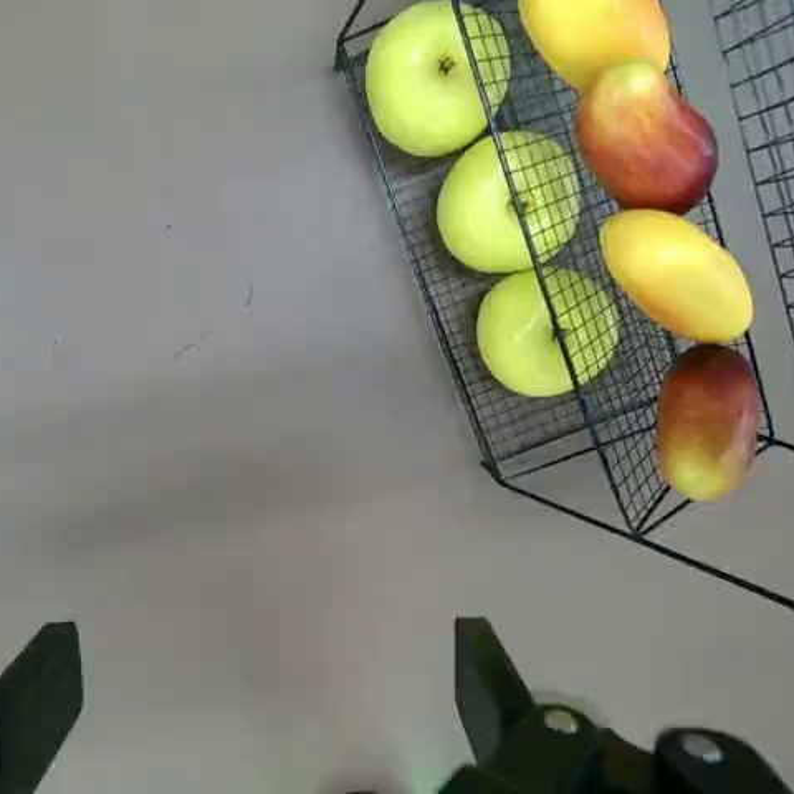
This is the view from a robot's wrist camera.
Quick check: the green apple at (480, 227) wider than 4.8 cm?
yes
